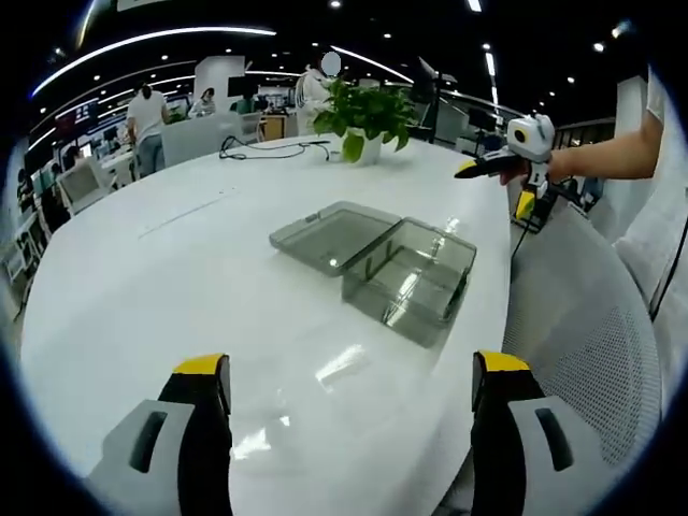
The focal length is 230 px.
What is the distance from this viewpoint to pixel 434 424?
0.142 metres

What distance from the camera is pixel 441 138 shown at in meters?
4.908

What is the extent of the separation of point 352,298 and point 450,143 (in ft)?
19.296

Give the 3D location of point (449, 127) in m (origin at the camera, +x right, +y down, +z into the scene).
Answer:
(2.531, -3.249, 4.616)

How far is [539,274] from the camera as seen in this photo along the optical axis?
10.36 inches

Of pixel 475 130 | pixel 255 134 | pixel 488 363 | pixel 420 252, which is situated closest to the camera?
pixel 488 363

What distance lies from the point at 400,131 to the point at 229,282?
662 mm

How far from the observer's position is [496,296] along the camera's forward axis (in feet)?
0.898

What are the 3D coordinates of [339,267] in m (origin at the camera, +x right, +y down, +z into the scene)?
(-0.010, 0.011, 0.230)

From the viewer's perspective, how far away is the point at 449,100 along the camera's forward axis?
4.223 meters

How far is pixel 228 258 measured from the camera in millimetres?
286

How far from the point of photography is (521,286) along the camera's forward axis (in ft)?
0.950

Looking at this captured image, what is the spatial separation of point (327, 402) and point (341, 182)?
20.23 inches

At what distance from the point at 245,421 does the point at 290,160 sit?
2.479 feet

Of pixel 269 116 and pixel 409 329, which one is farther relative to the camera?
pixel 269 116

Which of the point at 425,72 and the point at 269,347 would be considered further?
the point at 425,72

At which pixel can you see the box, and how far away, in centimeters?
[414,270], 30.3 centimeters

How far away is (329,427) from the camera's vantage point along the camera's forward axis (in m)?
0.140
